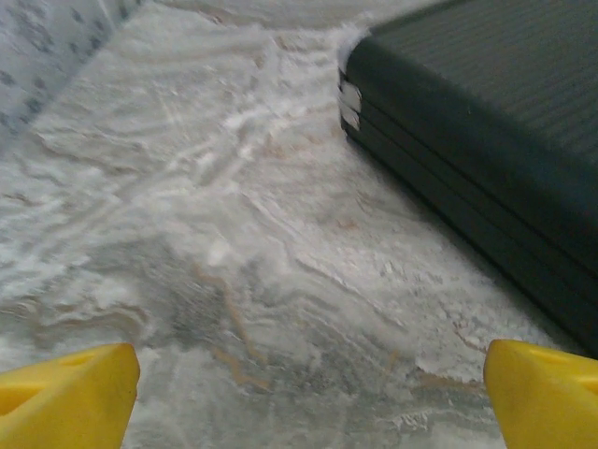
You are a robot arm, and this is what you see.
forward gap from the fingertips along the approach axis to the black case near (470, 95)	0.074 m
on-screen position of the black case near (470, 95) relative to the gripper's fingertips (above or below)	Above
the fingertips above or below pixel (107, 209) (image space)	Below
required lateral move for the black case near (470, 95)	Right
